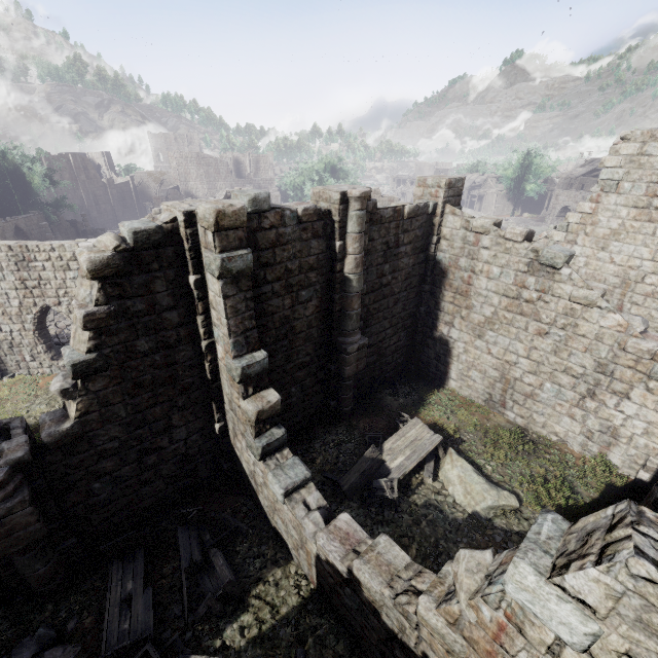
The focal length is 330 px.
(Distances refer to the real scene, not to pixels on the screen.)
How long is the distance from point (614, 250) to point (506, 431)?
8181mm

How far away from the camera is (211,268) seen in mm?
6832

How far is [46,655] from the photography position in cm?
641

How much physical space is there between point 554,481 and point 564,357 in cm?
387

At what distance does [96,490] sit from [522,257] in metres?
13.8

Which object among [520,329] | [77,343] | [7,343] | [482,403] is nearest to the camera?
[77,343]

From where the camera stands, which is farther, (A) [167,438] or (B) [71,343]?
(A) [167,438]

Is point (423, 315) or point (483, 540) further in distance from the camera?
point (423, 315)

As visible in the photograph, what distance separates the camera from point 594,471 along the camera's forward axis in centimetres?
1041

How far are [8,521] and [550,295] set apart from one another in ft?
47.6

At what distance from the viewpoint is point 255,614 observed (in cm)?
724

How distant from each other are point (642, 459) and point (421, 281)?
8.94m

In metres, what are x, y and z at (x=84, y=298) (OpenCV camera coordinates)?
(-4.91, -0.61, 6.62)

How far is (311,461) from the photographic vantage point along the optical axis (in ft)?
36.3

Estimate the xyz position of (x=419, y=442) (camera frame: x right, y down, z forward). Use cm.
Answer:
(294, 367, 1064)

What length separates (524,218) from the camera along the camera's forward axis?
214ft

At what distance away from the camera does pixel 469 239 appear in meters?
11.9

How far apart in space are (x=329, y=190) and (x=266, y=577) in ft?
33.1

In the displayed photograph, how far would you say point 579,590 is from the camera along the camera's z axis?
2.62 m

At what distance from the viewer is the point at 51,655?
643 cm

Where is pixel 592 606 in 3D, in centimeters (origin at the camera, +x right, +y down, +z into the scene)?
(206, 216, 257)

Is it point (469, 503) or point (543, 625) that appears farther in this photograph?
point (469, 503)

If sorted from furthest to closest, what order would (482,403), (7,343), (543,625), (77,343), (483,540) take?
(7,343), (482,403), (483,540), (77,343), (543,625)
